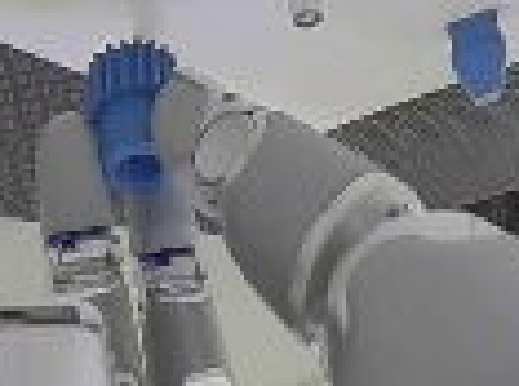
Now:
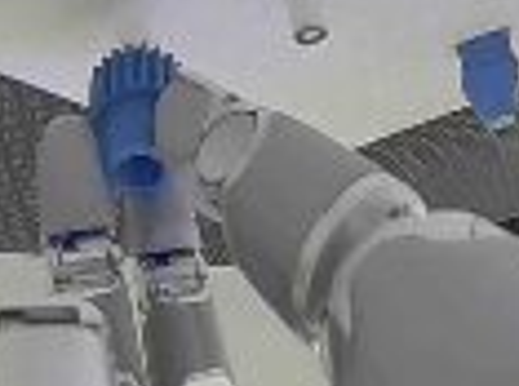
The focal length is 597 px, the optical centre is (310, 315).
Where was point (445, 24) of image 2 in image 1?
[435, 7]
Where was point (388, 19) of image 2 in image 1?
[380, 2]
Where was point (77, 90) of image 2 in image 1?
[91, 66]
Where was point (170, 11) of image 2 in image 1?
out of view
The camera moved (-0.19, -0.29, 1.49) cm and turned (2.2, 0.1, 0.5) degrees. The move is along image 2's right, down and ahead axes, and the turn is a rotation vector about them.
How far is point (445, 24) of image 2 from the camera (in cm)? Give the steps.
Same point in image 1: (435, 7)
Lens distortion: too large to triangulate
Depth ≈ 17.9 cm
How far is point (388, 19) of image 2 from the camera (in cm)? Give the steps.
Same point in image 1: (380, 2)
Lens distortion: too large to triangulate
Depth ≈ 17.0 cm
